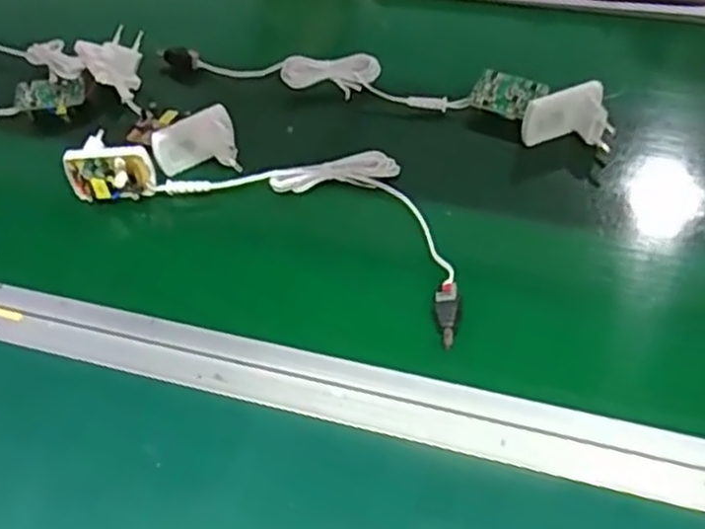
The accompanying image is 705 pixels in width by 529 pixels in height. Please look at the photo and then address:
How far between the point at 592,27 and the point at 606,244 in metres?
0.201

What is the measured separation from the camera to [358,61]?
61.5cm

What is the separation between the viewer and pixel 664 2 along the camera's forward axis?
667 millimetres

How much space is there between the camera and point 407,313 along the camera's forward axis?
1.885ft

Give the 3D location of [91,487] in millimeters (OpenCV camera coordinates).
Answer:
(-139, 118, 408)

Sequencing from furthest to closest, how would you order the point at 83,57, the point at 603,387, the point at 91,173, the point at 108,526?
the point at 603,387 → the point at 83,57 → the point at 91,173 → the point at 108,526

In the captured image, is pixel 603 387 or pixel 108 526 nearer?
pixel 108 526

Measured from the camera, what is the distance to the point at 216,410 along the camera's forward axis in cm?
41.9

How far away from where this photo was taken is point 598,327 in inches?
28.10

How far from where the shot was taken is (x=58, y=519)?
40.2 cm

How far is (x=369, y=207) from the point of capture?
0.554 metres

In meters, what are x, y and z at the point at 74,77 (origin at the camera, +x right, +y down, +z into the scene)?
(-0.234, -0.157, 0.647)

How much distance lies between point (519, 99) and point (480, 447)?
29.2cm

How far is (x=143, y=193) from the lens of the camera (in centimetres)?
56.2

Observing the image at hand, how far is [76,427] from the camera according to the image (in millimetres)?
423

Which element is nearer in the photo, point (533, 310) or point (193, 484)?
point (193, 484)

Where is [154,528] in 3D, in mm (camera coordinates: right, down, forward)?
(-103, 137, 398)

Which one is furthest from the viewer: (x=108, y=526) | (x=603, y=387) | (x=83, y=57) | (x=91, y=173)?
(x=603, y=387)

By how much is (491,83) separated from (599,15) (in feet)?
0.581

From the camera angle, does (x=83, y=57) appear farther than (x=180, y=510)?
Yes

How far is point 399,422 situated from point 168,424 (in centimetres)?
12.7

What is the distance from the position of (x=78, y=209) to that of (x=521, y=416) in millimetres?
361

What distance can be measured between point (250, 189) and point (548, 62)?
34.7cm
